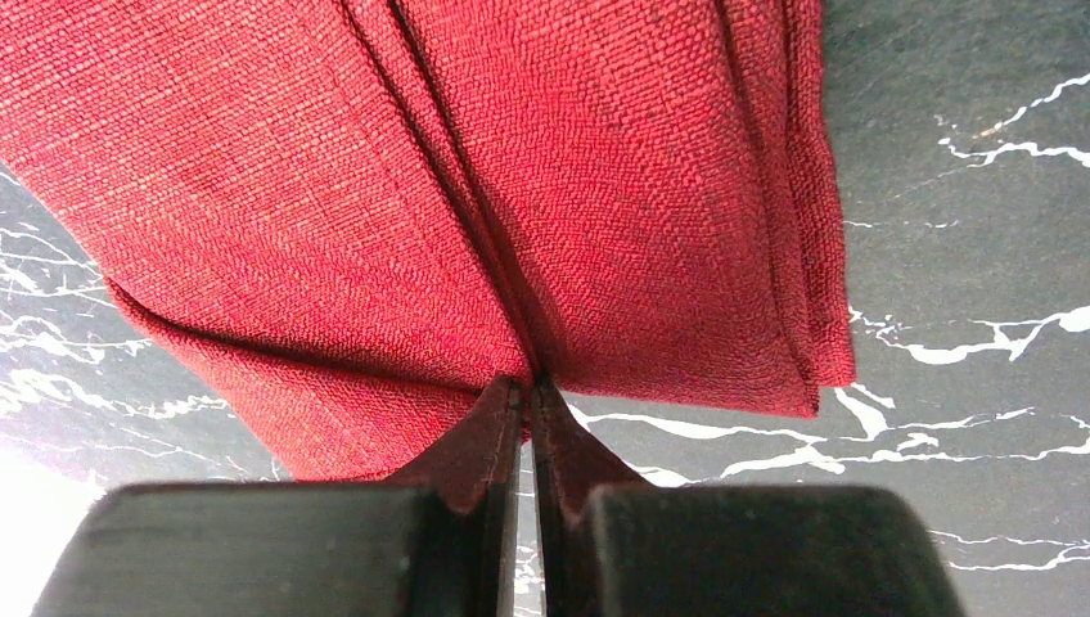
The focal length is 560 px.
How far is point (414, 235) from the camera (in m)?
0.111
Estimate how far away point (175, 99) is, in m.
0.100
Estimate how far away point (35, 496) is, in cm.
45.0
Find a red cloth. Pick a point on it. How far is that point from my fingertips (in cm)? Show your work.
Where the fingertips would meet: pixel (525, 380), depth ≈ 14.9 cm
Red cloth: pixel (406, 199), depth ≈ 10.7 cm
Ahead = object depth - fingertip depth = 10.7 - 14.9 = -4.2 cm
Right of the fingertips ≈ -2.2 cm
Down from the fingertips ≈ -4.0 cm
Total distance = sqrt(ahead^2 + right^2 + down^2) = sqrt((-4.2)^2 + (-2.2)^2 + (-4.0)^2) = 6.2 cm
